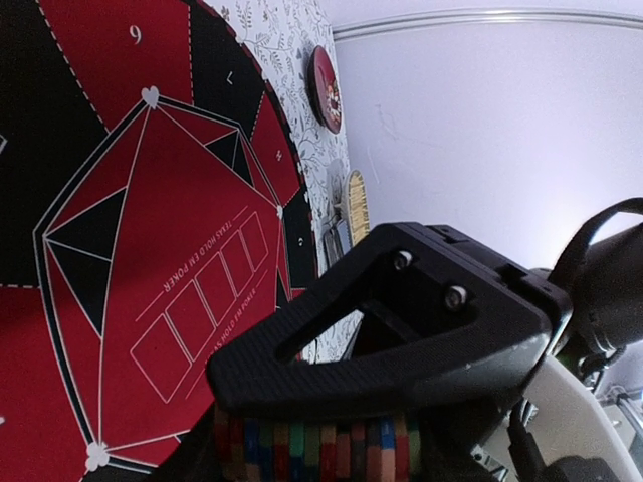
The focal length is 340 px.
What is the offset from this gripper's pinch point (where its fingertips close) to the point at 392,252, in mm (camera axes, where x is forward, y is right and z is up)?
(11, 22, 47)

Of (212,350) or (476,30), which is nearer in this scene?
(212,350)

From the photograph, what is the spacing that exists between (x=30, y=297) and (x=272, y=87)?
0.340 m

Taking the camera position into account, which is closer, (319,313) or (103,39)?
(319,313)

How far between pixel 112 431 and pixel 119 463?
0.067ft

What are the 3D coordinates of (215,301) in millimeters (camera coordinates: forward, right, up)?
(245, -77, -49)

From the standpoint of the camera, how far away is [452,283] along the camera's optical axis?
0.090 m

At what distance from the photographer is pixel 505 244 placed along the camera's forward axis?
0.736 meters

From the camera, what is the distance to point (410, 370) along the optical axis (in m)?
0.068

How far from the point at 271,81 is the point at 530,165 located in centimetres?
63.6

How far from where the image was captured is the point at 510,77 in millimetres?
667

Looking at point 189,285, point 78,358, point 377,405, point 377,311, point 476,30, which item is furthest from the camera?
point 476,30

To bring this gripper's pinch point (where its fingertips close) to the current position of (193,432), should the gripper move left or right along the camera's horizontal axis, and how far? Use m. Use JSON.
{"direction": "left", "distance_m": 0.029}

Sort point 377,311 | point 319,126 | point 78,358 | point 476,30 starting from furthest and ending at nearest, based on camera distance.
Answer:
point 476,30
point 319,126
point 78,358
point 377,311

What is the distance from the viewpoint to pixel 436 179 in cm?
76.1

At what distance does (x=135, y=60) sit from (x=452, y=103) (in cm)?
72.6

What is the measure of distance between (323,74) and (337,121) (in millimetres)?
93

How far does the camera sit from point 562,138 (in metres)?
0.652

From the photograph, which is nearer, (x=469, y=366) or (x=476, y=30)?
(x=469, y=366)

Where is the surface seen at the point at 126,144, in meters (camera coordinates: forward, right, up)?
(0.167, -0.109, 0.052)

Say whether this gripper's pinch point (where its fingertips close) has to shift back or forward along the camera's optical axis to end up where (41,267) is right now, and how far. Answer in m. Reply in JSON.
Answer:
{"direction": "forward", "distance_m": 0.021}

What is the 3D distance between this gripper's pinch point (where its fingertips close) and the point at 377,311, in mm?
36

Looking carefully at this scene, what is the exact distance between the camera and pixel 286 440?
0.066m

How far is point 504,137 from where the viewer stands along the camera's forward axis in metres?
0.696

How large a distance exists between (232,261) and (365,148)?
1.975 feet

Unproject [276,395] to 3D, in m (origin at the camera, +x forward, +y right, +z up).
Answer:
(0.063, -0.008, -0.032)

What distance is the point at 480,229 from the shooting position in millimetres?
747
